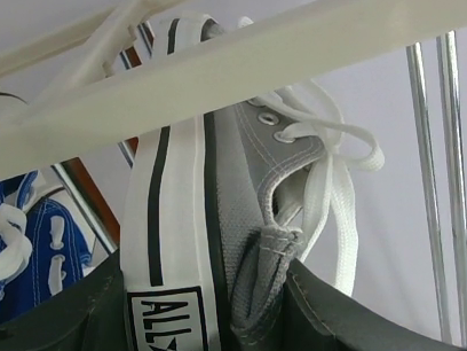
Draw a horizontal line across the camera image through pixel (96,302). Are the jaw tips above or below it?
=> above
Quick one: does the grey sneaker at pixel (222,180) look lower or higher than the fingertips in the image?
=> higher
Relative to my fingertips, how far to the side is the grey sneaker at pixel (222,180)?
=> right: 0.2 inches
